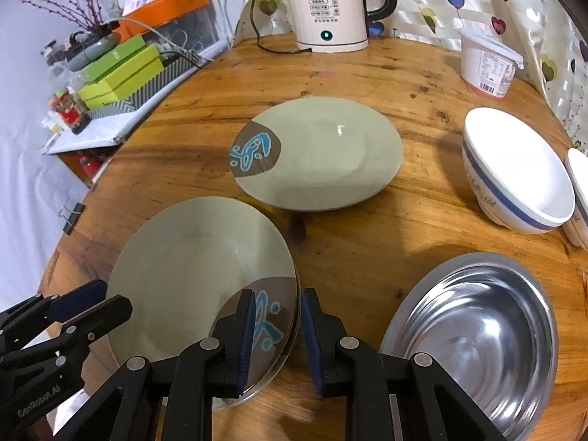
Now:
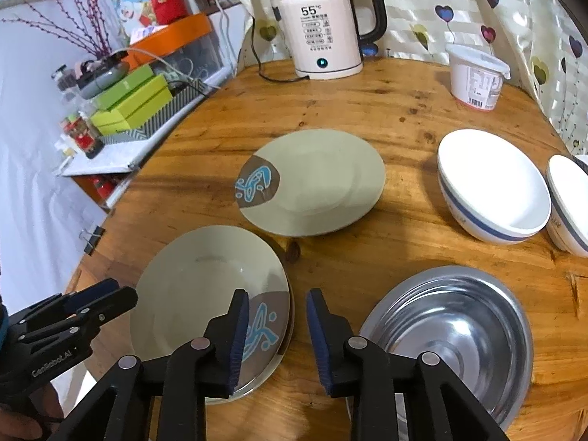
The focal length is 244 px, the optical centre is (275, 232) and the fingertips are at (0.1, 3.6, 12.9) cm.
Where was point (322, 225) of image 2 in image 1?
[331, 200]
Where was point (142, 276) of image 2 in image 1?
[120, 256]
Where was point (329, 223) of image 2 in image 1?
[339, 198]
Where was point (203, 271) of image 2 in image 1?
[189, 251]
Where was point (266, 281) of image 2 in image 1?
[266, 264]
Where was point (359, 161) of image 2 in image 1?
[371, 132]
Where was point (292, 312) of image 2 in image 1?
[299, 303]
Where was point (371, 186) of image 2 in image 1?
[386, 159]
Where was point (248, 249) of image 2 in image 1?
[244, 225]
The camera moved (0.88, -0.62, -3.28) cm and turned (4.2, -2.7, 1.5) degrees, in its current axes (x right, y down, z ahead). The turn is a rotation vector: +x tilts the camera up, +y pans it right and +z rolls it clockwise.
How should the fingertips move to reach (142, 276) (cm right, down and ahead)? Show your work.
In image 1: (120, 256)
Lens distortion: too large to triangulate
Depth ≈ 20.7 cm
Right of the camera ≈ -12.7 cm
Down from the camera ≈ 4.2 cm
From the fingertips = (right, down, depth) - fingertips = (-12.7, 4.2, 20.7) - (0.1, 3.6, 12.9) = (-12.8, 0.6, 7.8) cm
Between the fingers? no
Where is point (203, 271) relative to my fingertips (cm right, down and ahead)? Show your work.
In image 1: (189, 251)
Lens distortion: small
With the camera's turn undone = (189, 251) rotated by (-4.2, 2.7, -1.5) degrees = (202, 271)
Shift in x = 202 - 203 = -1 px, too small to triangulate
Depth ≈ 21.2 cm
Right of the camera ≈ -6.5 cm
Down from the camera ≈ 3.5 cm
From the fingertips = (right, down, depth) - fingertips = (-6.5, 3.5, 21.2) - (0.1, 3.6, 12.9) = (-6.6, -0.1, 8.3) cm
Between the fingers? no
